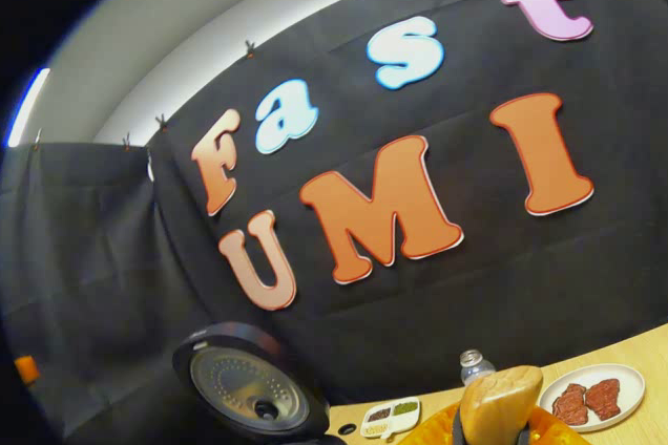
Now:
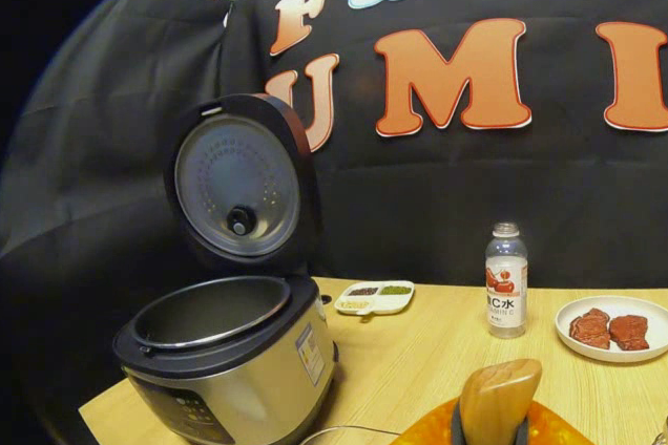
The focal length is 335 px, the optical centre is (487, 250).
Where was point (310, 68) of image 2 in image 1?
[252, 227]
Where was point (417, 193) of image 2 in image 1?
[391, 320]
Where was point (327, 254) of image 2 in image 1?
[337, 384]
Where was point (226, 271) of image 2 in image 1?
[273, 442]
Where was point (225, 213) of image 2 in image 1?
[251, 408]
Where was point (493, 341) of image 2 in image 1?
hidden
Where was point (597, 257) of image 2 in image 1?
[566, 330]
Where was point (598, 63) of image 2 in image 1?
[503, 154]
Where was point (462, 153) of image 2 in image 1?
[416, 281]
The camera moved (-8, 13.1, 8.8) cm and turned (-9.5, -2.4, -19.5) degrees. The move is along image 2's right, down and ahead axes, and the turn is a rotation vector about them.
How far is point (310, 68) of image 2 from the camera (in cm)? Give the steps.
Same point in image 1: (252, 227)
Lens distortion: too large to triangulate
Estimated depth ≈ 70.8 cm
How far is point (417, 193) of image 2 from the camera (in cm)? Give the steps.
Same point in image 1: (391, 320)
Lens distortion: too large to triangulate
Estimated depth ≈ 75.6 cm
